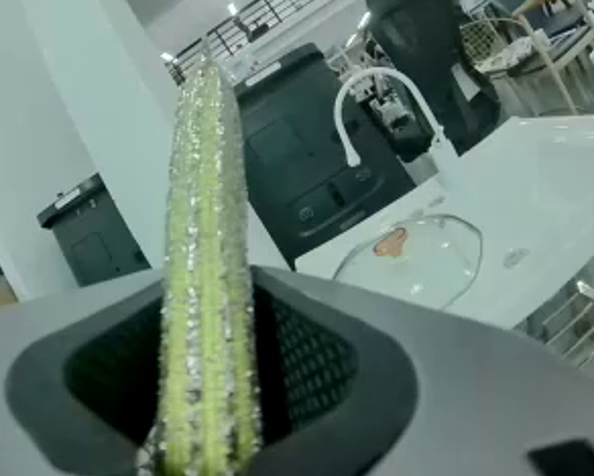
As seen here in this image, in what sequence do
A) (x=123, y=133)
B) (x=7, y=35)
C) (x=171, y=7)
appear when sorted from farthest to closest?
(x=171, y=7)
(x=7, y=35)
(x=123, y=133)

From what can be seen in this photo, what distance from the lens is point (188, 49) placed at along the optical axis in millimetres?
5019

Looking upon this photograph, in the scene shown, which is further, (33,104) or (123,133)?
(33,104)

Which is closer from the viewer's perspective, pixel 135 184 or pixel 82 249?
pixel 135 184

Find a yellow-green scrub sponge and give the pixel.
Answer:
[206, 259]

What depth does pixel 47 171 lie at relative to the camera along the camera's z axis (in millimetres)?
943

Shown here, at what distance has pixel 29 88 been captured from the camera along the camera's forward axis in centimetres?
81.2

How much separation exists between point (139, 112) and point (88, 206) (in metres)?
0.646

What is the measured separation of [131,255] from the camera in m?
1.067

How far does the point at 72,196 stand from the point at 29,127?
15.04 inches

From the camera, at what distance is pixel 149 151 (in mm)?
585

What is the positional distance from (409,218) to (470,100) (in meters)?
0.814

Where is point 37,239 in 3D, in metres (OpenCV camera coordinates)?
(-1.011, 0.086, 0.997)

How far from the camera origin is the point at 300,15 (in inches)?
198.05

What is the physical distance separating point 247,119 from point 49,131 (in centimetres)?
79.9

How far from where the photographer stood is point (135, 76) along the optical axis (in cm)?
52.4

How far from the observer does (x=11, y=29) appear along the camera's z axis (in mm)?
694

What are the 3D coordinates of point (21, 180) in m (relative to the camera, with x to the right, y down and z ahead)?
(-1.081, -0.143, 0.916)
